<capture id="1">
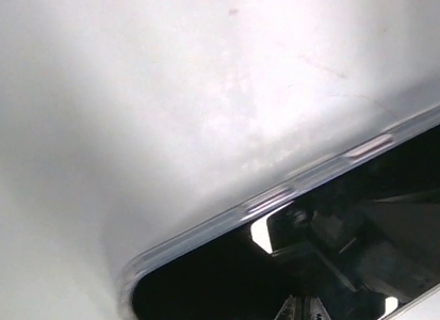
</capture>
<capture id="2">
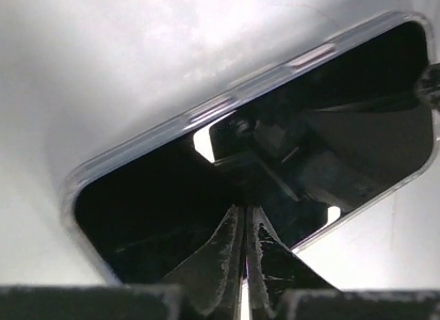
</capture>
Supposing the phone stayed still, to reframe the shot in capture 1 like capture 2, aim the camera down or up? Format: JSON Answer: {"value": "down"}
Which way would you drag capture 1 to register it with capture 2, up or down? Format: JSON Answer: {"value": "up"}
